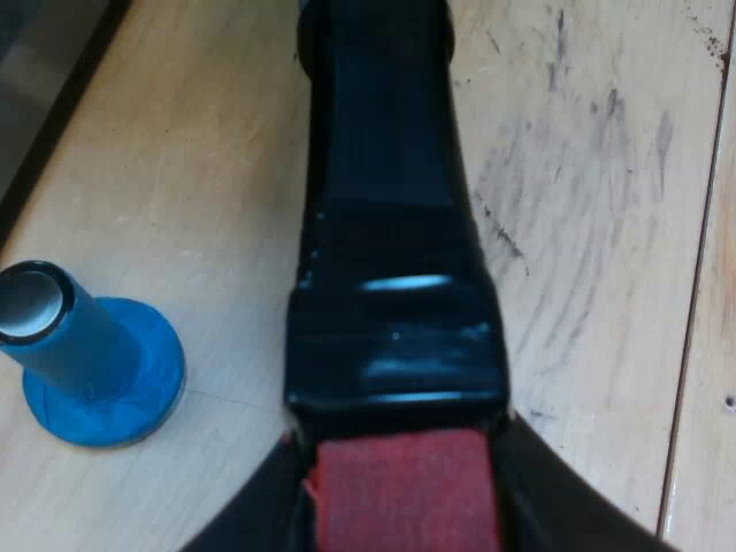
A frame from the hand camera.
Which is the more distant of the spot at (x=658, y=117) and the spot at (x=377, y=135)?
the spot at (x=658, y=117)

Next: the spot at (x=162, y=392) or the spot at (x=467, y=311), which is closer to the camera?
the spot at (x=467, y=311)

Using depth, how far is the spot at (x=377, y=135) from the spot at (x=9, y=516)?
~19.3 centimetres

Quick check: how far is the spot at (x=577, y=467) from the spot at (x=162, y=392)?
~13.8 centimetres

